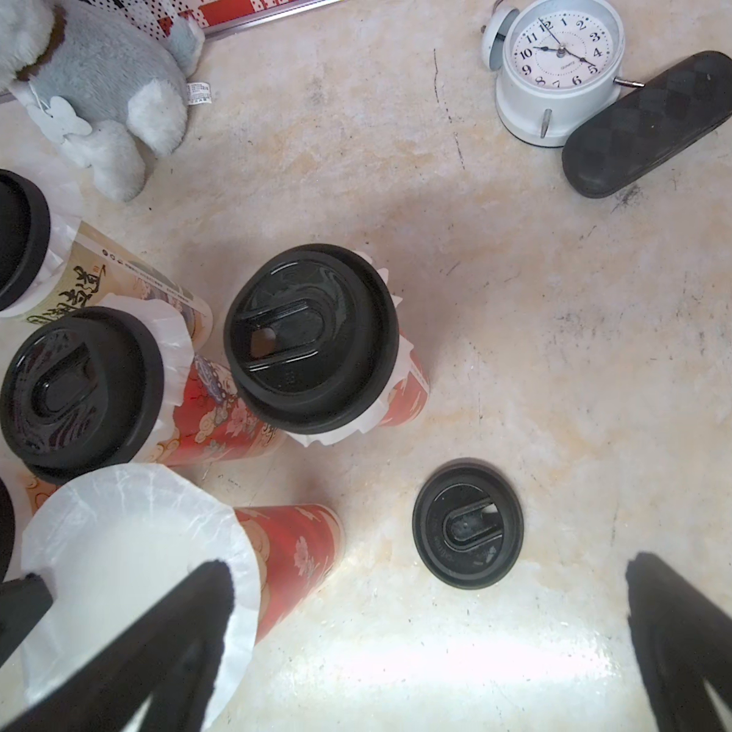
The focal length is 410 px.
<question>you're the gripper. is the black case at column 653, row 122 less than 250 millimetres from your fingertips?
A: Yes
B: No</question>
<answer>B</answer>
<question>Distance and direction, both horizontal and vertical, from the gripper's aim to the white alarm clock?
A: 115 millimetres right, 150 millimetres down
B: 115 millimetres right, 150 millimetres up
C: 115 millimetres left, 150 millimetres up
D: 115 millimetres left, 150 millimetres down</question>
<answer>B</answer>
<question>Current distance from fingertips to the red milk tea cup?
A: 286 millimetres
B: 200 millimetres</question>
<answer>B</answer>
<question>How far should I advance the hand so its fingertips are level with the white alarm clock?
A: 377 millimetres
B: 761 millimetres</question>
<answer>A</answer>
